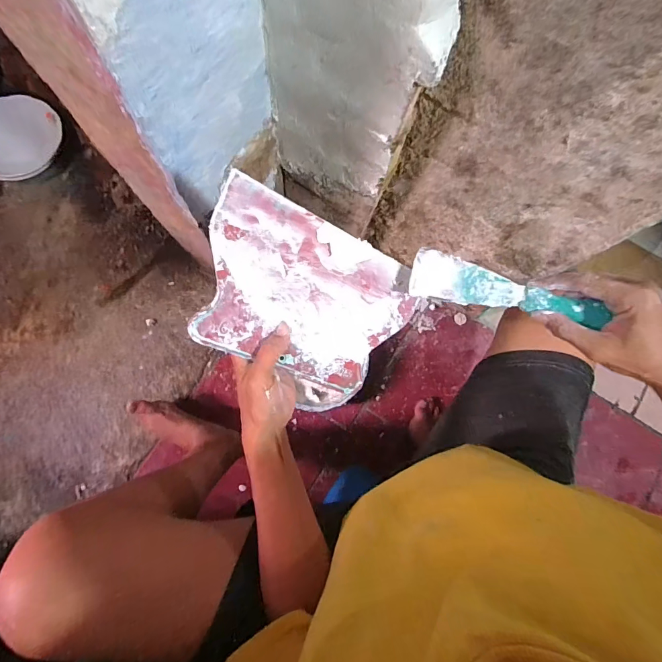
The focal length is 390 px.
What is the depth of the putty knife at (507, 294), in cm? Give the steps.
Edges: (411, 271), (608, 308)
Physical size across the line of sight ≈ 18.7 cm
Size in the image = √((608 − 411)² + (308 − 271)²) = 200 px
Distance = focal length × physical size / size in the image = 390 × 18.7 / 200 = 36.5 cm
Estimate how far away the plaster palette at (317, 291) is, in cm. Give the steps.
Edges: (220, 191), (413, 317)
Physical size across the line of sight ≈ 21.3 cm
Size in the image = √((413 − 220)² + (317 − 191)²) = 230 px
Distance = focal length × physical size / size in the image = 390 × 21.3 / 230 = 36.1 cm
